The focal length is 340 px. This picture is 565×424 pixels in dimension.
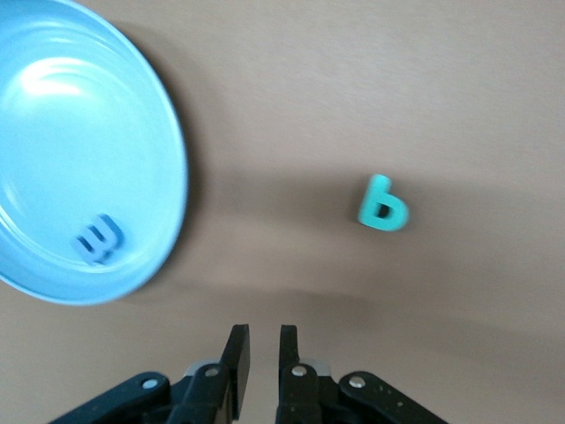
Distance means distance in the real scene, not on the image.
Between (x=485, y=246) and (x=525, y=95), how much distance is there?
3.35 inches

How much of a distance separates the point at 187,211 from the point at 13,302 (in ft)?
0.599

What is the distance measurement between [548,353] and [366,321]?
11.0cm

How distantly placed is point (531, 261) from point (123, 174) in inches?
10.28

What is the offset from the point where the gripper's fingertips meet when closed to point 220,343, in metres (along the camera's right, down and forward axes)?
(-0.038, 0.032, 0.088)

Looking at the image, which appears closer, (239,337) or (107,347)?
(239,337)

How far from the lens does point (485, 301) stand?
209mm

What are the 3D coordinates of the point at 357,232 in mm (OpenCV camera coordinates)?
(45, 11, 214)

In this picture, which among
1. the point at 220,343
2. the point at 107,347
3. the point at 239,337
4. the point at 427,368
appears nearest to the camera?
the point at 239,337

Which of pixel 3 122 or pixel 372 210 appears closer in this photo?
pixel 372 210

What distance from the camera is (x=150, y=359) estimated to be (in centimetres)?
26.8

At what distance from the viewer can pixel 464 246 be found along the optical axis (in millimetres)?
203

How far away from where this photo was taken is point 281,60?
19.9 centimetres

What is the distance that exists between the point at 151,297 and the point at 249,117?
150 millimetres

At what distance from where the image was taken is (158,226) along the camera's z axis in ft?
0.742

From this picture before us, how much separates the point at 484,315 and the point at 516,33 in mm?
160

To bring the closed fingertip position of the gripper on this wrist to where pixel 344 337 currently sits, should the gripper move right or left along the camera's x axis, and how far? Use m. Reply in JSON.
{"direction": "right", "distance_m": 0.051}

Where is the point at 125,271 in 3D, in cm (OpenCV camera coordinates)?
(-11.1, 3.9, 23.6)

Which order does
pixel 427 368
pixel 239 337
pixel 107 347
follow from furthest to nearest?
pixel 107 347
pixel 427 368
pixel 239 337

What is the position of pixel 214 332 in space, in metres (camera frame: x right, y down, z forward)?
(-0.052, 0.086, 0.251)

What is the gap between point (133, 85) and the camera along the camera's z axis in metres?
0.210

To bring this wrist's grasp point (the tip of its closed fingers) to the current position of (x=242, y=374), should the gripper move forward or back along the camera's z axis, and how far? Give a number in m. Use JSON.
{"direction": "back", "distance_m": 0.018}

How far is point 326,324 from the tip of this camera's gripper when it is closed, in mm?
79

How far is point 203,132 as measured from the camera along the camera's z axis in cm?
21.7

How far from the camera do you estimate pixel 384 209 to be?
0.670 ft

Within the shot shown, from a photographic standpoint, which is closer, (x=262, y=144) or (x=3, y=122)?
(x=262, y=144)

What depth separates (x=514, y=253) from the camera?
199 millimetres
